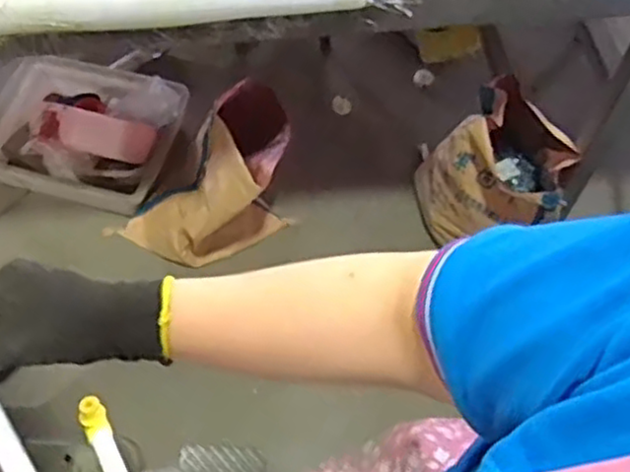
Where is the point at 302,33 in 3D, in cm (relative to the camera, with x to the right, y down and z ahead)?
(-2.1, -28.9, 98.5)

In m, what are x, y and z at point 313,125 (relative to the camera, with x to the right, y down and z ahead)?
(-0.012, -0.315, 1.988)

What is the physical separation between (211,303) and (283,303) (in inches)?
1.69

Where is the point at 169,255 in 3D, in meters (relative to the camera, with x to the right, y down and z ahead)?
(-0.352, 0.044, 1.675)

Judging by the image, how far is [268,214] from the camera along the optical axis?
5.775ft

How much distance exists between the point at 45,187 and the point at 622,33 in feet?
4.245

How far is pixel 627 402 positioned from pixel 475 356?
0.110m

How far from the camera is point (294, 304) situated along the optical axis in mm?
423

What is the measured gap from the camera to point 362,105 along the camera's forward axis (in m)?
2.018

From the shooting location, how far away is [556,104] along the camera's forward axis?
211.7cm

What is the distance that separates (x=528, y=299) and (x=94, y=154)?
1.486m

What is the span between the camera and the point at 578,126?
2.120 metres

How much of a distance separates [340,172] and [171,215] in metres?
0.562

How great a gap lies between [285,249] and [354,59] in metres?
0.637

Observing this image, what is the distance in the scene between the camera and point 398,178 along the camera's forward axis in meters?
1.974

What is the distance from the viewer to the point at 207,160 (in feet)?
5.182

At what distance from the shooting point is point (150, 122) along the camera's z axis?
169.4 cm

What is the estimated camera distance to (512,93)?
1.469m
